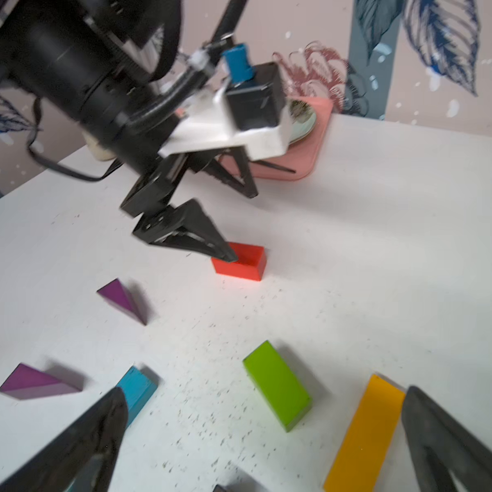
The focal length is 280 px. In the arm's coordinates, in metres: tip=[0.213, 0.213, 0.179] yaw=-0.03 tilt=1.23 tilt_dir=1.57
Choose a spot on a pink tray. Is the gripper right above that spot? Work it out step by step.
Pink tray: pixel (298, 159)
Where the gripper would land: (287, 471)
Gap right in the picture ≈ 0.040 m
Gap up in the picture ≈ 0.399 m
Picture right, in the arm's axes = (cos(yaw), sin(yaw)) = (cos(-0.03), sin(-0.03)) = (1.000, -0.030)
Picture up, in the arm's axes = (-sin(yaw), cos(yaw)) = (0.030, 1.000)
Move = gap right * picture right + gap up * picture up = 0.040 * (1.000, -0.030) + 0.399 * (0.030, 1.000) = (0.052, 0.398) m
Target = tip + move = (0.213, 0.213) + (0.052, 0.398) = (0.265, 0.611) m
Length of the move = sqrt(0.052^2 + 0.398^2) = 0.401 m
Lined up (within 0.02 m)? 0.401 >= 0.02, so no
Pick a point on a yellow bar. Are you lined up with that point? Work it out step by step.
Yellow bar: pixel (355, 468)
Where the gripper would land: (287, 471)
Gap right in the picture ≈ 0.050 m
Gap up in the picture ≈ 0.000 m
Picture right, in the arm's axes = (cos(yaw), sin(yaw)) = (cos(-0.03), sin(-0.03)) = (1.000, -0.030)
Picture up, in the arm's axes = (-sin(yaw), cos(yaw)) = (0.030, 1.000)
Move = gap right * picture right + gap up * picture up = 0.050 * (1.000, -0.030) + 0.000 * (0.030, 1.000) = (0.050, -0.002) m
Target = tip + move = (0.213, 0.213) + (0.050, -0.002) = (0.263, 0.211) m
Length of the move = sqrt(0.050^2 + (-0.002)^2) = 0.050 m
Lined up (within 0.02 m)? 0.050 >= 0.02, so no
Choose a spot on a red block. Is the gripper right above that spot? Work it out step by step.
Red block: pixel (249, 267)
Where the gripper would land: (287, 471)
Gap right in the picture ≈ -0.034 m
Gap up in the picture ≈ 0.172 m
Picture right, in the arm's axes = (cos(yaw), sin(yaw)) = (cos(-0.03), sin(-0.03)) = (1.000, -0.030)
Picture up, in the arm's axes = (-sin(yaw), cos(yaw)) = (0.030, 1.000)
Move = gap right * picture right + gap up * picture up = -0.034 * (1.000, -0.030) + 0.172 * (0.030, 1.000) = (-0.029, 0.173) m
Target = tip + move = (0.213, 0.213) + (-0.029, 0.173) = (0.184, 0.386) m
Length of the move = sqrt((-0.029)^2 + 0.173^2) = 0.175 m
Lined up (within 0.02 m)? 0.175 >= 0.02, so no
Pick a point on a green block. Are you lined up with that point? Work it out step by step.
Green block: pixel (276, 381)
Where the gripper would land: (287, 471)
Gap right in the picture ≈ -0.006 m
Gap up in the picture ≈ 0.053 m
Picture right, in the arm's axes = (cos(yaw), sin(yaw)) = (cos(-0.03), sin(-0.03)) = (1.000, -0.030)
Picture up, in the arm's axes = (-sin(yaw), cos(yaw)) = (0.030, 1.000)
Move = gap right * picture right + gap up * picture up = -0.006 * (1.000, -0.030) + 0.053 * (0.030, 1.000) = (-0.004, 0.053) m
Target = tip + move = (0.213, 0.213) + (-0.004, 0.053) = (0.209, 0.266) m
Length of the move = sqrt((-0.004)^2 + 0.053^2) = 0.053 m
Lined up (within 0.02 m)? 0.053 >= 0.02, so no
